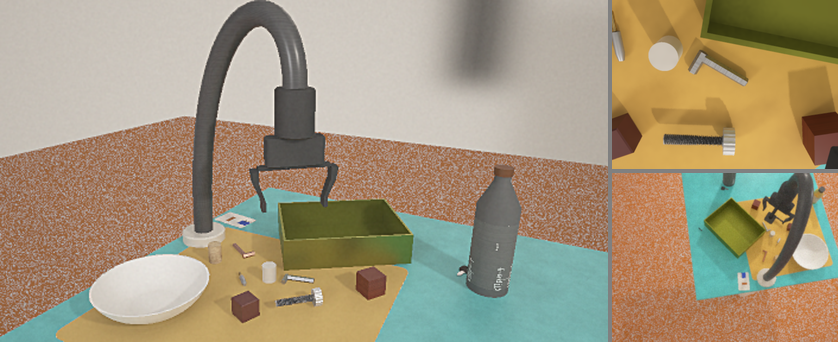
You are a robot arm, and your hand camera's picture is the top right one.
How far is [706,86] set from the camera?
240 mm

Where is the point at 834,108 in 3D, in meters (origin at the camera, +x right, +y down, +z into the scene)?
(0.116, 0.025, 0.253)

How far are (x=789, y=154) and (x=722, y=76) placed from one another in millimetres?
126

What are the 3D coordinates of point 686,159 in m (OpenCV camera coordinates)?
(-0.045, 0.090, 0.275)

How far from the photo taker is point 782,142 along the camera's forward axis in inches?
10.57

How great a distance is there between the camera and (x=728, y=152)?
0.778 feet

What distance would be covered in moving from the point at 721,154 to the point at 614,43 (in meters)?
0.165

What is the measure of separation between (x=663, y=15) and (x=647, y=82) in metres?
0.069

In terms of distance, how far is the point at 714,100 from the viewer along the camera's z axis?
9.68 inches

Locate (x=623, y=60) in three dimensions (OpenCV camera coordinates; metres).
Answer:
(-0.099, -0.023, 0.227)

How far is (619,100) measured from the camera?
0.243m

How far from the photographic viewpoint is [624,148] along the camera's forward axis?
0.747 ft

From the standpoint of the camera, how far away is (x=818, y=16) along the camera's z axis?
8.41 inches

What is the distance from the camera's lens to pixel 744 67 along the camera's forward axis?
0.765 ft

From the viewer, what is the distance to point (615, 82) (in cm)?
23.5

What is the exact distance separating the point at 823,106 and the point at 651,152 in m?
0.199

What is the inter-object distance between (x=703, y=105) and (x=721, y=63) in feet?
0.168

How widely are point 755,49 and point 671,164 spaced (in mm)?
167
